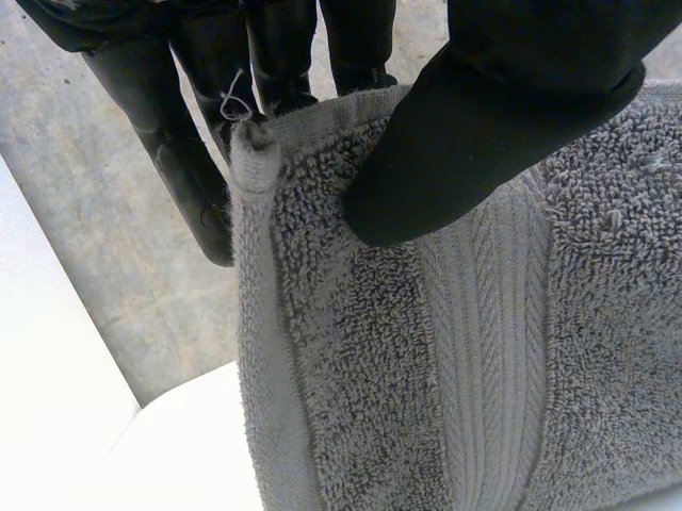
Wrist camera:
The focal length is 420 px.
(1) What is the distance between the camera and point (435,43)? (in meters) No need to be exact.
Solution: Measured from the camera, point (435,43) is 0.64 meters away.
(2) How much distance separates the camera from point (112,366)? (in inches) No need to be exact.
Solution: Seen from the camera, point (112,366) lies at a depth of 24 inches.
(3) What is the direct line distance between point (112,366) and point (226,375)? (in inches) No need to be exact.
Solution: The distance of point (112,366) from point (226,375) is about 7 inches.
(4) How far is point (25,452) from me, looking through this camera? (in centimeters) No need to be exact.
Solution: From the lens, point (25,452) is about 41 centimeters away.
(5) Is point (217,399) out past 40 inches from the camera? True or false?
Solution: False
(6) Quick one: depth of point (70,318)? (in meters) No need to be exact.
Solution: Looking through the camera, point (70,318) is about 0.57 meters away.
